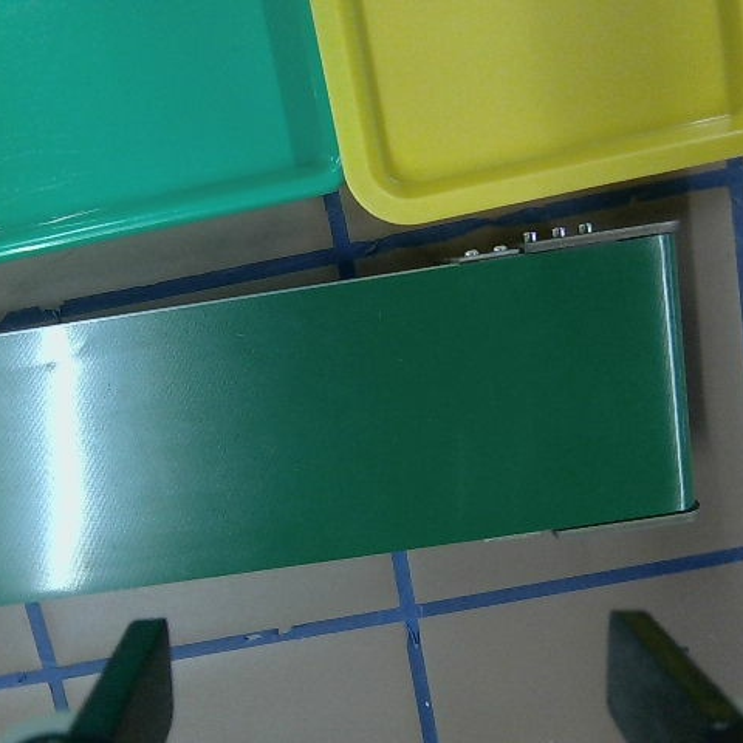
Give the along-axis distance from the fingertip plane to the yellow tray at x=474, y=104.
28.2 cm

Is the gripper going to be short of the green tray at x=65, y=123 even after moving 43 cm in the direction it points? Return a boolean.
False

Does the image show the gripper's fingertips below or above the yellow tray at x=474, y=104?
Below

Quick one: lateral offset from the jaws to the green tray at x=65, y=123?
Left: 16.9 cm

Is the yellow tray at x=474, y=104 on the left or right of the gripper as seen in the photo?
Right

